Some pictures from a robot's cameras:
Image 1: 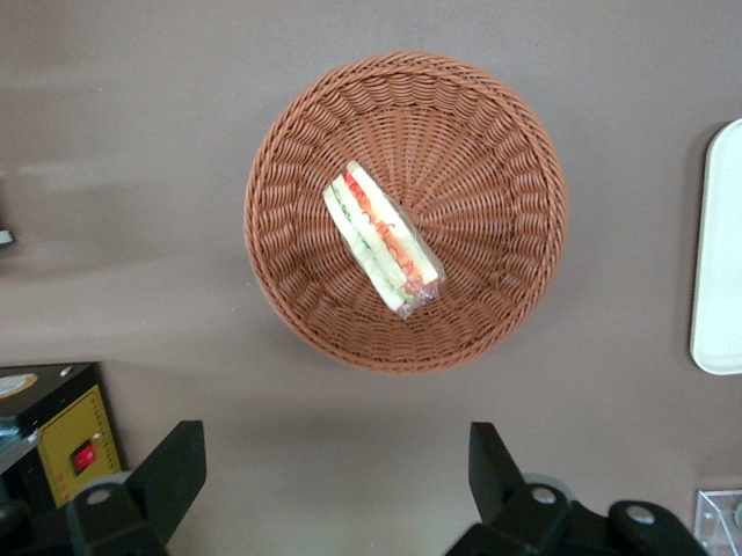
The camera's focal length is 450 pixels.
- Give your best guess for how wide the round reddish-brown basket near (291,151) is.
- 292 millimetres.
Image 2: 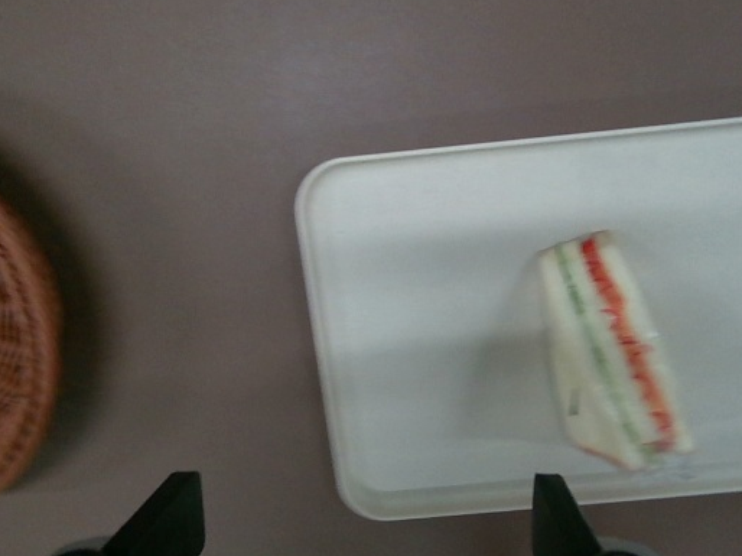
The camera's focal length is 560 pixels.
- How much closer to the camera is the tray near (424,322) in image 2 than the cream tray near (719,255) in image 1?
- 69 millimetres.
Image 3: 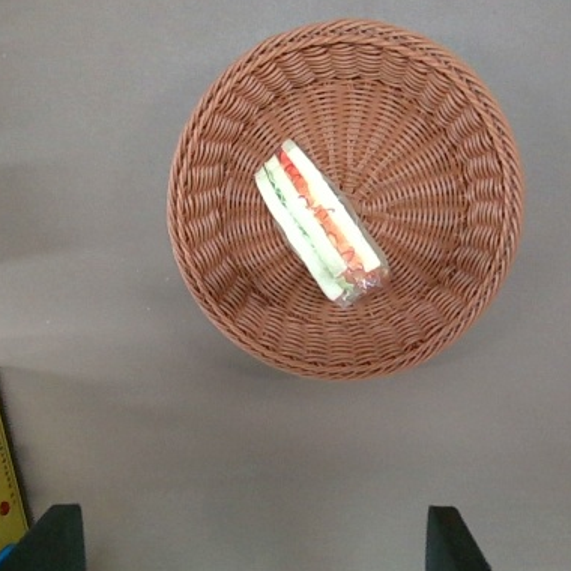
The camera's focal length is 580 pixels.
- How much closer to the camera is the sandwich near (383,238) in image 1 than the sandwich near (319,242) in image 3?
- 67 millimetres.
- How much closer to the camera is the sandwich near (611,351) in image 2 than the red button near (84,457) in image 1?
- 162 millimetres.
